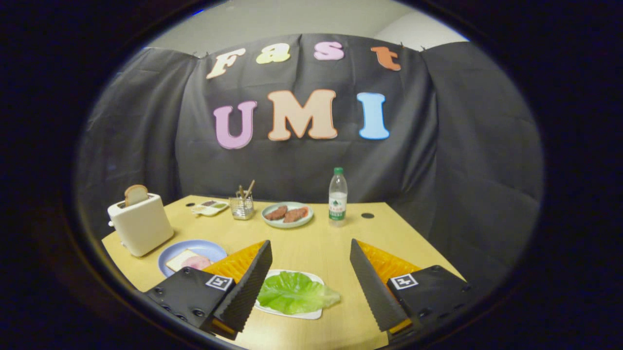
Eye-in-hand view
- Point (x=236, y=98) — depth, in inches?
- 31.3 in.
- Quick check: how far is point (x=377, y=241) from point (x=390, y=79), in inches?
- 40.9 in.
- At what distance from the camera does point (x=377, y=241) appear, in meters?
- 0.449 m.
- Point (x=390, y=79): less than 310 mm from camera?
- No.
